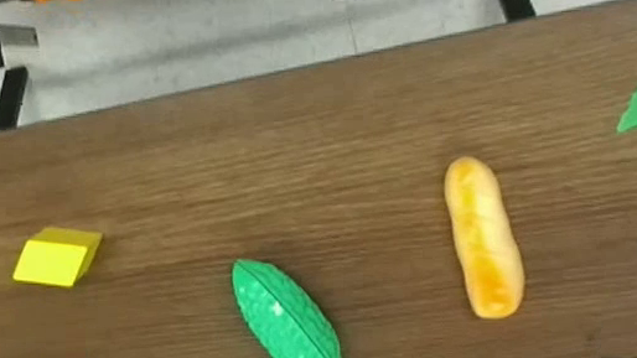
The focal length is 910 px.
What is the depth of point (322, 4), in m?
1.213
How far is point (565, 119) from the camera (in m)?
0.534
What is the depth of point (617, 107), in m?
0.527
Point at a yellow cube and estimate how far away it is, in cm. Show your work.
Location: (61, 250)
Opposite edges: (22, 252), (92, 261)
Span in the image = √((92 - 22)² + (261 - 252)²) = 71 px
Real span ≈ 4.9 cm
Distance from the camera = focal length · real span / span in the image = 910 · 4.9 / 71 = 62.8 cm
